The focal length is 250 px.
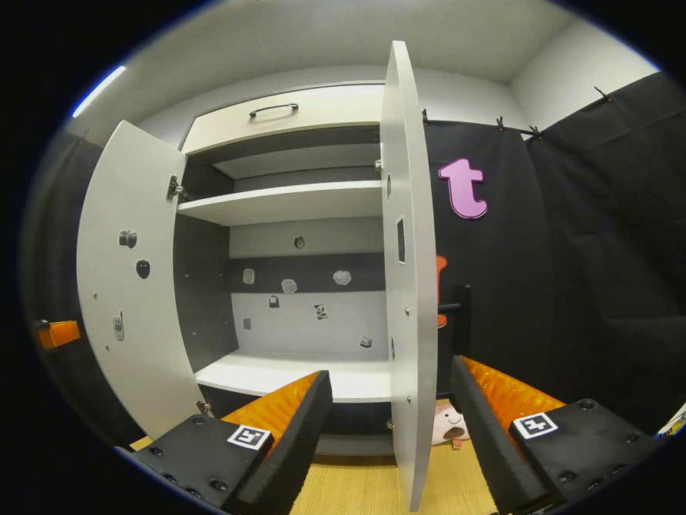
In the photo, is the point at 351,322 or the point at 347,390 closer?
the point at 347,390

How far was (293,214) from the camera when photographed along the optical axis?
0.634 feet

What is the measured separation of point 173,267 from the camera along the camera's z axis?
141 millimetres

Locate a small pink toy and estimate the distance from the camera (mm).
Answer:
(449, 425), 163 mm

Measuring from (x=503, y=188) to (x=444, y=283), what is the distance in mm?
166

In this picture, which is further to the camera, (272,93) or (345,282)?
(345,282)

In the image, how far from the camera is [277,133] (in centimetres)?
13.9

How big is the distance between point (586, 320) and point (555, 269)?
0.303ft

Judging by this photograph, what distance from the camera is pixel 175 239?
5.69 inches

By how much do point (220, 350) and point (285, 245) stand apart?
125mm

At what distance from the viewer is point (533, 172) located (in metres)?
0.251

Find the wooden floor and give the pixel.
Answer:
[351,490]

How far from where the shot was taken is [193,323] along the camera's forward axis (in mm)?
158

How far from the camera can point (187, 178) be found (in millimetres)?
151

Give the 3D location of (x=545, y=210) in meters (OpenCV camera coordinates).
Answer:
(0.268, -0.076, 0.244)

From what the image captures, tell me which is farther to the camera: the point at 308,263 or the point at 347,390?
the point at 308,263

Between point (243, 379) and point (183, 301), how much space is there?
0.250 feet

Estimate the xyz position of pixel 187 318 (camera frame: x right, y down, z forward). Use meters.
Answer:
(-0.117, 0.048, 0.151)

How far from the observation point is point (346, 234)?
21.8 cm
